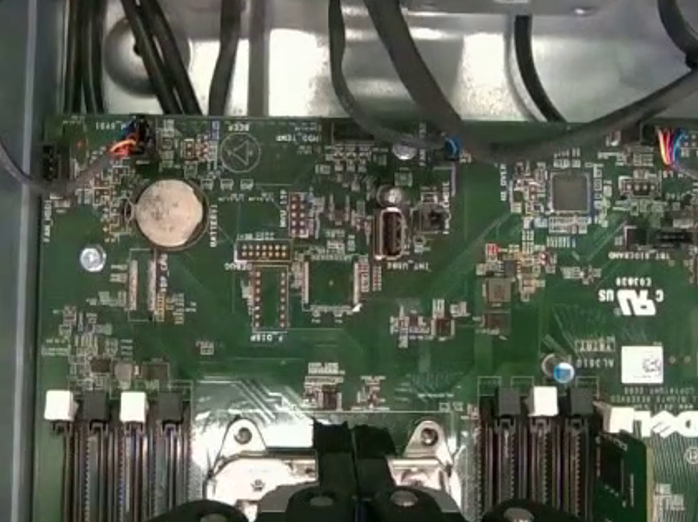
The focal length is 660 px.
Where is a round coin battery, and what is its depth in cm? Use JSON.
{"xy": [169, 216], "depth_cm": 19.6}
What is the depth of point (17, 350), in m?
0.19
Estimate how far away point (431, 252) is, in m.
0.20
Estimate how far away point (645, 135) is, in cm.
19.6
